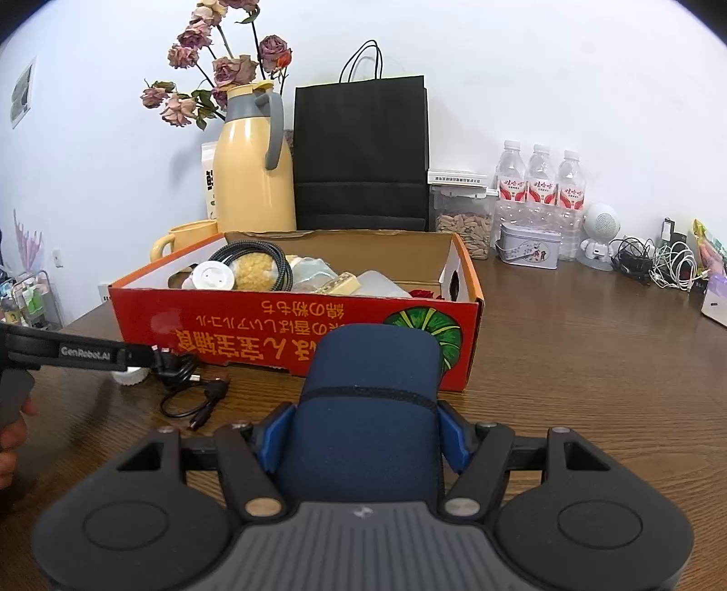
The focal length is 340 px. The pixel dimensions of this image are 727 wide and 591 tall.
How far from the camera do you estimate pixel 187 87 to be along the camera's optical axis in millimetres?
636

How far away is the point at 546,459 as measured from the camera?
7.1 cm

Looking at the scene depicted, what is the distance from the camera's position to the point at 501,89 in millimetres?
508

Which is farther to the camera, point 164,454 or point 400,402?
point 400,402

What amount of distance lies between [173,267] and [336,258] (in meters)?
0.208

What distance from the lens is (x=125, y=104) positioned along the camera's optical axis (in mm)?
683

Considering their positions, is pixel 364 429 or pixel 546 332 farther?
pixel 546 332

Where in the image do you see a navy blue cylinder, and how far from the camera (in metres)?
(368, 409), 0.115 metres

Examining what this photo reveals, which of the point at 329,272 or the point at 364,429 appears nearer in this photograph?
the point at 364,429

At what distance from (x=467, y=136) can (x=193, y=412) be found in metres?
0.660

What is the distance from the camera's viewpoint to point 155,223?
2.777 feet

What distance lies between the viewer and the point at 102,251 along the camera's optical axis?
0.956 m

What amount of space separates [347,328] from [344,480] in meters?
0.073

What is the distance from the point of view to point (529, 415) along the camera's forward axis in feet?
0.681

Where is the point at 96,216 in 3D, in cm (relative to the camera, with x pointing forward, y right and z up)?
(89.5, -98.3, 41.1)

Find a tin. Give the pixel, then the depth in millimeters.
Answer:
(530, 248), 517 millimeters

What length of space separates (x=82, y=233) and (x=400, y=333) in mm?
1443

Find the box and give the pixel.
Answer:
[273,328]

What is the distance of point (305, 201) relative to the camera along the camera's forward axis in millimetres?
607

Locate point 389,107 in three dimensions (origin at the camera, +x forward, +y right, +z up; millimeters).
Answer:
(492, 43, 381)
